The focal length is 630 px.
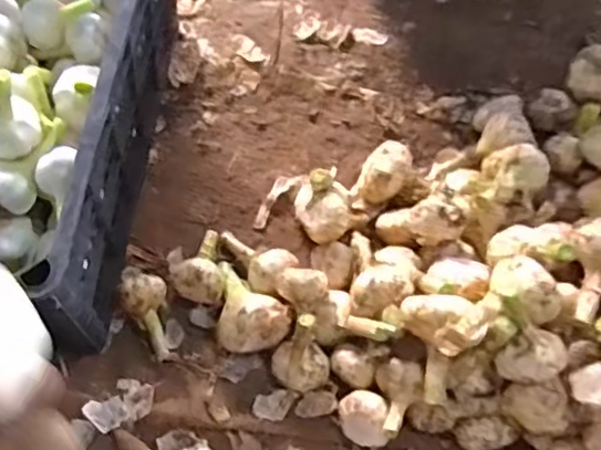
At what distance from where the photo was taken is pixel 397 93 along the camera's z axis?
839 mm

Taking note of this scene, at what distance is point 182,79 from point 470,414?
0.49 m

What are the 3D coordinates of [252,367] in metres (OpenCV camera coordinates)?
(-0.052, 0.149, 0.654)

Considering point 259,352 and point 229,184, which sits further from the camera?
point 229,184

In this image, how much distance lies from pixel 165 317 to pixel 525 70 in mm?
548

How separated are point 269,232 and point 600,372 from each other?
1.114ft

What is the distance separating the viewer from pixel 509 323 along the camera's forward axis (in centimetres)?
58.9

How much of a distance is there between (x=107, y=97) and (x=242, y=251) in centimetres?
26.0

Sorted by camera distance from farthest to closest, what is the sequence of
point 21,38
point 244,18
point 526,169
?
1. point 244,18
2. point 526,169
3. point 21,38

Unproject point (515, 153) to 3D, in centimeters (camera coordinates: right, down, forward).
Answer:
(20.9, -6.9, 73.1)

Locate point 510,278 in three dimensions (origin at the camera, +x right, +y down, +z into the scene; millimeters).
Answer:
(172, 49, 599)

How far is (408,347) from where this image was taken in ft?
2.10

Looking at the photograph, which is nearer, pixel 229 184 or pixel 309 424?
pixel 309 424

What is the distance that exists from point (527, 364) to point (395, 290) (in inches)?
4.89

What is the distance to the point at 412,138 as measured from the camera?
82.7 cm

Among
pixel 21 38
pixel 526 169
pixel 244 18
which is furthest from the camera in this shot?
pixel 244 18

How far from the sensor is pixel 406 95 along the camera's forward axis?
83.9cm

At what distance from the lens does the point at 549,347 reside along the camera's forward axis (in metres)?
0.59

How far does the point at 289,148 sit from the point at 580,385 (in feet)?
1.28

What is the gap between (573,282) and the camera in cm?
67.4

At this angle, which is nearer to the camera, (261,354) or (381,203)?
(261,354)

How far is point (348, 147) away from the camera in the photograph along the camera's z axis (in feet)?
2.65

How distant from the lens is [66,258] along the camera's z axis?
449mm
